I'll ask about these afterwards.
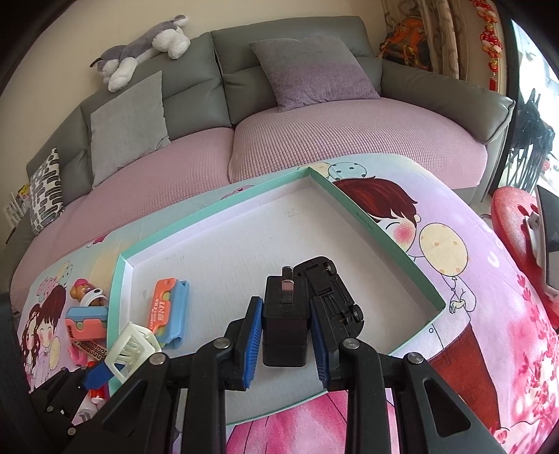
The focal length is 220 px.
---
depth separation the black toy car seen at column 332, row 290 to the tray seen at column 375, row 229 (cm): 3
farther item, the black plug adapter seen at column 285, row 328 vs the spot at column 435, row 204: spot at column 435, row 204
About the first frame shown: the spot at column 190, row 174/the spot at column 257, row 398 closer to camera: spot at column 257, row 398
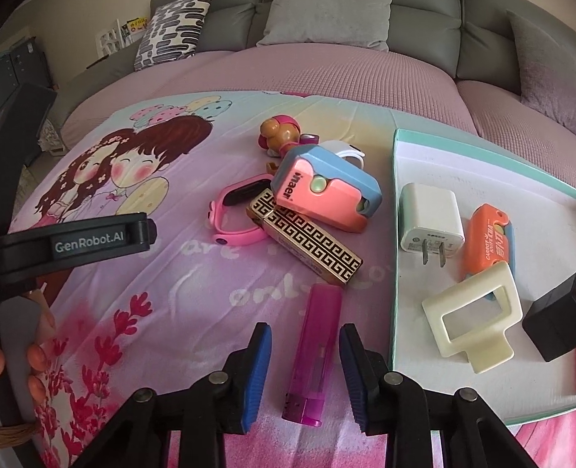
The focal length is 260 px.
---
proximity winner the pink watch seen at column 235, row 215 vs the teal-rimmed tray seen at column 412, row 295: teal-rimmed tray
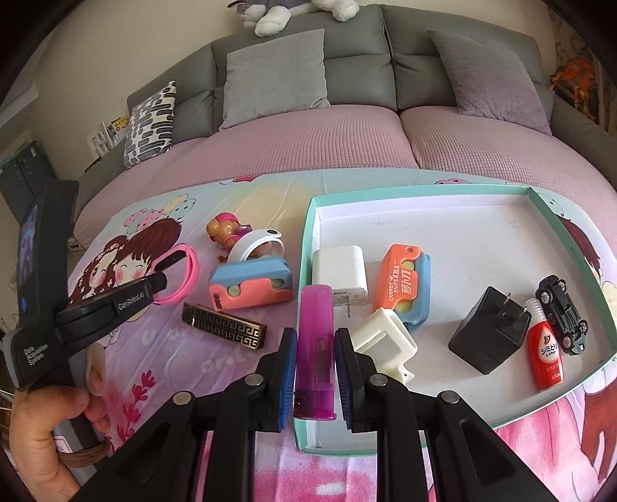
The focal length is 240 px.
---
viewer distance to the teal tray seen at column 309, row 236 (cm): 22
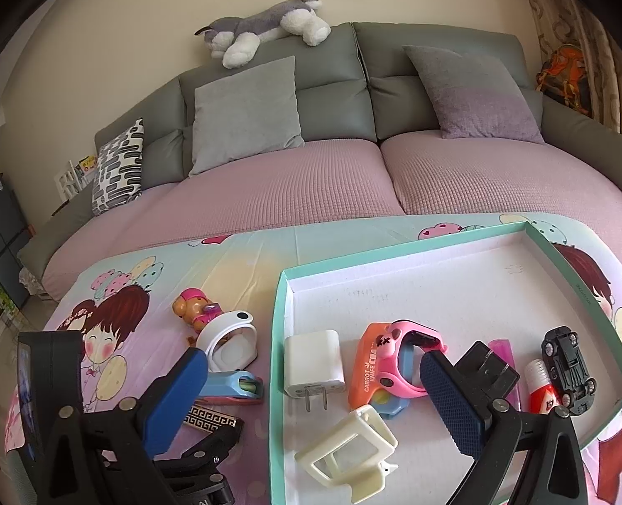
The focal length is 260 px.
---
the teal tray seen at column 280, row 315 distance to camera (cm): 21
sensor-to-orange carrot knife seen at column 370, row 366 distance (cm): 16
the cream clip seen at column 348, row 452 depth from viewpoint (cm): 13
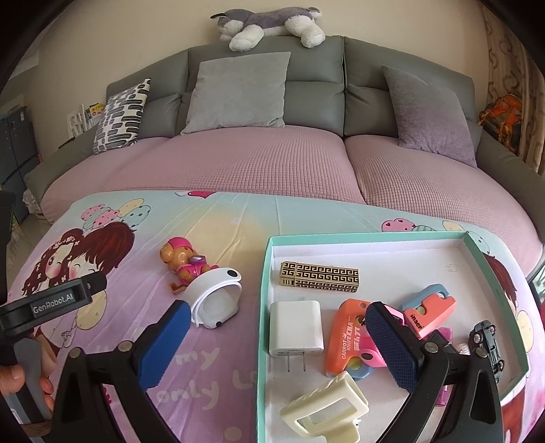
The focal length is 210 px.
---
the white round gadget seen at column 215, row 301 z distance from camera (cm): 19
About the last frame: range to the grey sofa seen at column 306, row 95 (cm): 69
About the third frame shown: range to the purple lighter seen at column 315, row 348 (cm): 12
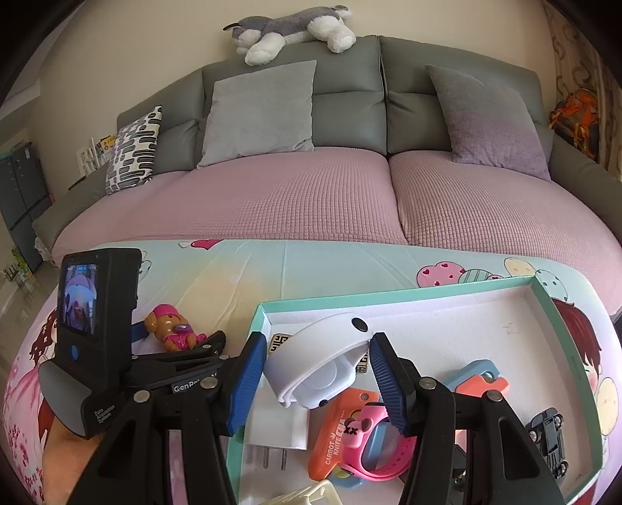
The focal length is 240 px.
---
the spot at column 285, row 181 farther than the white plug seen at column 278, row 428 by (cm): 35
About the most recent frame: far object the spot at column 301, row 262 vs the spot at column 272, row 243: spot at column 272, row 243
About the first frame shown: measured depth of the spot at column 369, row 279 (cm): 18
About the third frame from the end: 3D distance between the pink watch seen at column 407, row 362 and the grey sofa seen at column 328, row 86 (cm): 93
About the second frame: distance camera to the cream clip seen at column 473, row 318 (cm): 12
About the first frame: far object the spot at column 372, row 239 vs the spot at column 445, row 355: spot at column 372, row 239
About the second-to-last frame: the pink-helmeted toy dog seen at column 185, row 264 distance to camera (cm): 21
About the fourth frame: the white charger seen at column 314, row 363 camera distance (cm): 16
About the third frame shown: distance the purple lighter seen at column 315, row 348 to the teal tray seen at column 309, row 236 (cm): 12
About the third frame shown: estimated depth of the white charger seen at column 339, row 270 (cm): 18
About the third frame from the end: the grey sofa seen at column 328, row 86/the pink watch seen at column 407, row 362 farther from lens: grey sofa
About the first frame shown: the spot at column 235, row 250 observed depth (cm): 23
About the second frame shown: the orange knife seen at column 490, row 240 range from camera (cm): 13
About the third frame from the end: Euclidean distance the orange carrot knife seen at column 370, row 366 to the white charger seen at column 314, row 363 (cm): 4
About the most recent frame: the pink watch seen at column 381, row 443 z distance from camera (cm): 12
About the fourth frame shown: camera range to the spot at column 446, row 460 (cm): 10
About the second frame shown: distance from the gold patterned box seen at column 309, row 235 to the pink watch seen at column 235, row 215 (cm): 7
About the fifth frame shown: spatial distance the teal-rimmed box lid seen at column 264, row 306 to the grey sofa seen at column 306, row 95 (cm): 84
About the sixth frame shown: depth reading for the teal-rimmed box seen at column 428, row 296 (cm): 20
